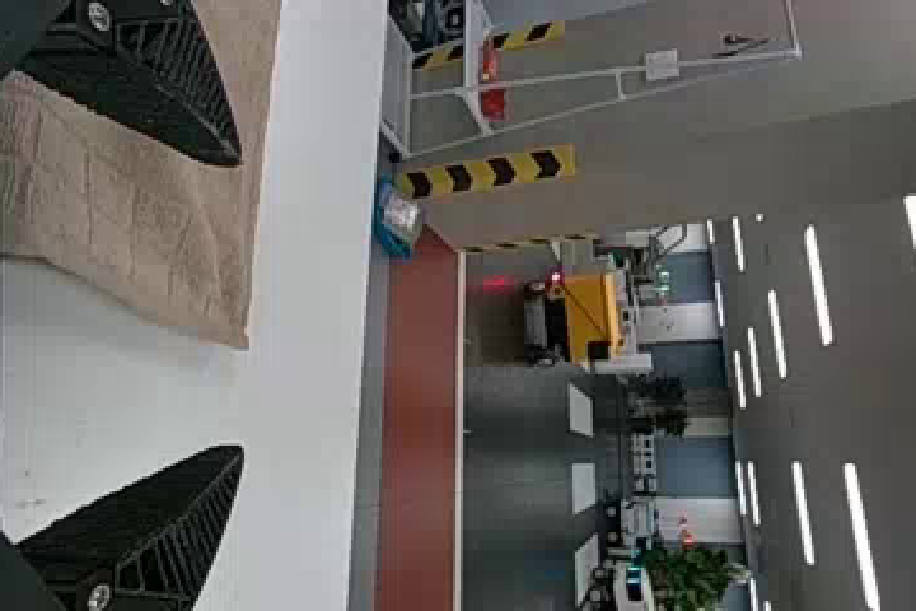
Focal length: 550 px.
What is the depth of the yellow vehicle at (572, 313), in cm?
462.1
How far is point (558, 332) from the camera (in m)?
4.823
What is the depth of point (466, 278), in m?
3.418
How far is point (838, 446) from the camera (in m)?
5.599
